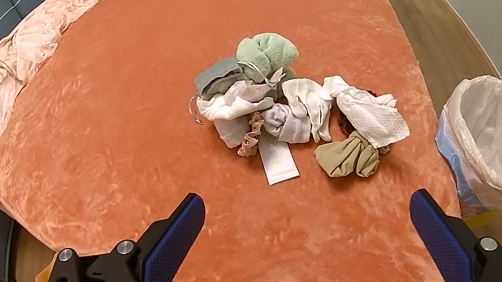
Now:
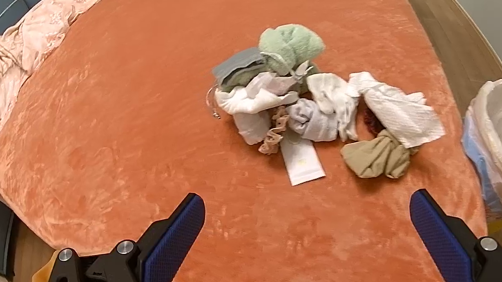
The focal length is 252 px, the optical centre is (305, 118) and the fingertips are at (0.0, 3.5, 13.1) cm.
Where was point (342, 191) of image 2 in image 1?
[315, 189]
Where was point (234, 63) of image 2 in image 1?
[213, 72]
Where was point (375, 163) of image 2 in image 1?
[344, 163]
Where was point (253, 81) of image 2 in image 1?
[230, 89]
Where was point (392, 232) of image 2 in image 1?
[363, 227]
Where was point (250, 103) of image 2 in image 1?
[227, 111]
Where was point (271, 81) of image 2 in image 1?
[246, 89]
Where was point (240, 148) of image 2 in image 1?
[221, 151]
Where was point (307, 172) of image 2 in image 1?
[282, 172]
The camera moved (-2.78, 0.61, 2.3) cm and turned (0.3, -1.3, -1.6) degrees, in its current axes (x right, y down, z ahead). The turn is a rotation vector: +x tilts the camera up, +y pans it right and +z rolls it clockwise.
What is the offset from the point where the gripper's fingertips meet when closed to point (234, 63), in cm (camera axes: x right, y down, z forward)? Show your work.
Same point in image 1: (213, 72)
Lens distortion: too large to triangulate
Estimated depth ≈ 31.7 cm
Right of the camera ≈ -9.3 cm
Down from the camera ≈ -7.4 cm
Offset = (right, down, depth) − fingertips = (-9.3, -7.4, 31.7) − (0.0, 3.5, 13.1) = (-9.3, -10.9, 18.6) cm
Between the fingers? no
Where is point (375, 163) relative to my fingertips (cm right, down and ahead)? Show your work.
Same point in image 1: (344, 163)
Lens distortion: too large to triangulate
Estimated depth ≈ 28.3 cm
Right of the camera ≈ 8.1 cm
Down from the camera ≈ 5.2 cm
Offset = (right, down, depth) − fingertips = (8.1, 5.2, 28.3) − (0.0, 3.5, 13.1) = (8.1, 1.7, 15.2) cm
Between the fingers? no
